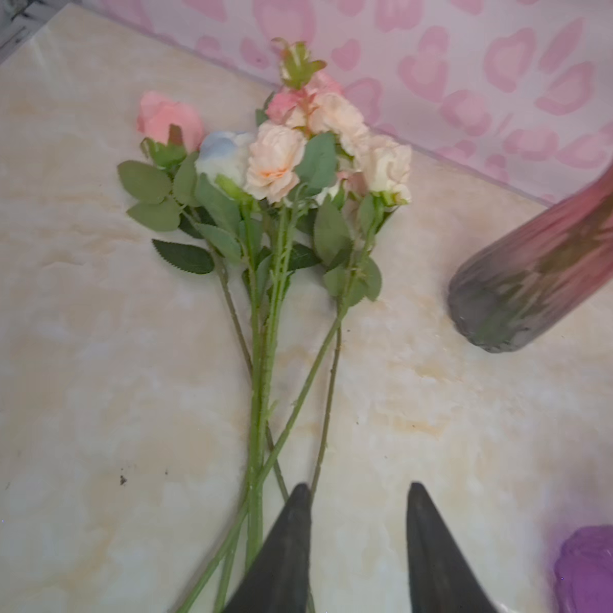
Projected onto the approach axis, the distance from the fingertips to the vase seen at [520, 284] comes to 0.215 m.
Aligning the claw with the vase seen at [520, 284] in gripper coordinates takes 0.148 m to the right and 0.032 m down.
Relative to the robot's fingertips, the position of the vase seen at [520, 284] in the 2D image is higher.
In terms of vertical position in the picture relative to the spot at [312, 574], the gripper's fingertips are further up.
